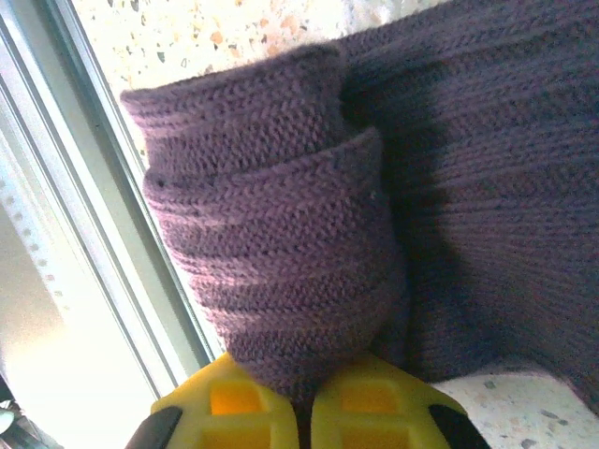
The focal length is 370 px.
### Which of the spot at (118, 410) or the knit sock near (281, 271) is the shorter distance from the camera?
knit sock near (281, 271)

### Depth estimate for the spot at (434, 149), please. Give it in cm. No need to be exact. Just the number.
7

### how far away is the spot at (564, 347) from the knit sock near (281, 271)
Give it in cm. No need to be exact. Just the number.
6

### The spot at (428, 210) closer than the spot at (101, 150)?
yes

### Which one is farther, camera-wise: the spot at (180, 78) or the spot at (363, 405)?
spot at (180, 78)

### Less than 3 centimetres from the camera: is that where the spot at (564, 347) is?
no

